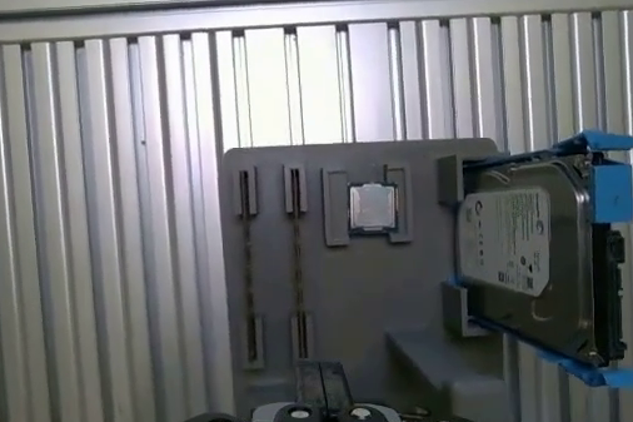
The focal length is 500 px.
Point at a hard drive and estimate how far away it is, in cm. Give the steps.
Location: (539, 248)
Edges: (538, 344), (547, 152)
Size in the image = √((547 − 538)² + (344 − 152)²) = 192 px
Physical size ≈ 10.3 cm
Depth = focal length × physical size / size in the image = 500 × 10.3 / 192 = 26.8 cm
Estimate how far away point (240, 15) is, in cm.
36.7
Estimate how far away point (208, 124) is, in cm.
37.0
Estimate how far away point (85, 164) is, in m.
0.370
